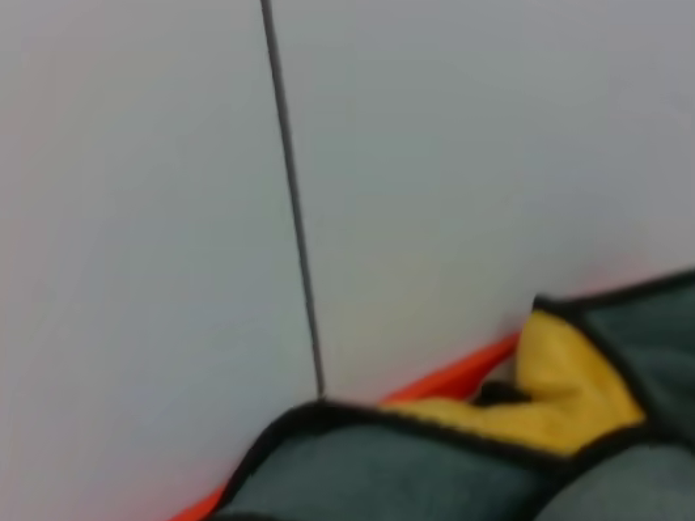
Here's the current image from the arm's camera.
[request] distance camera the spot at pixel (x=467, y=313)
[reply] 40.3 cm
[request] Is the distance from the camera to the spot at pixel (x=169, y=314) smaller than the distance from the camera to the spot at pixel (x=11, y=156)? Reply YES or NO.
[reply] NO
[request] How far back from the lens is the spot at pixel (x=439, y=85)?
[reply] 34.1 cm
